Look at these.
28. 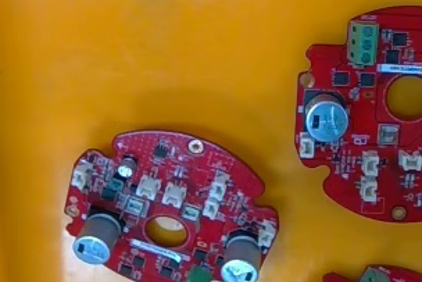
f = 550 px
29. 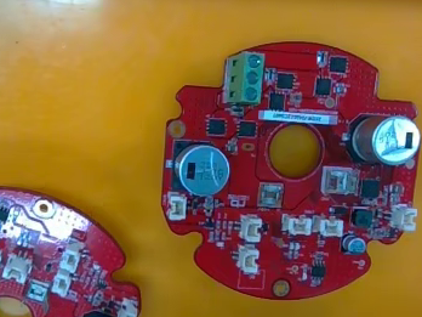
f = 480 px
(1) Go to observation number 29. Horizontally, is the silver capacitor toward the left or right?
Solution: right
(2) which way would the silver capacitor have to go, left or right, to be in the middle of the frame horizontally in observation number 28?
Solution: right
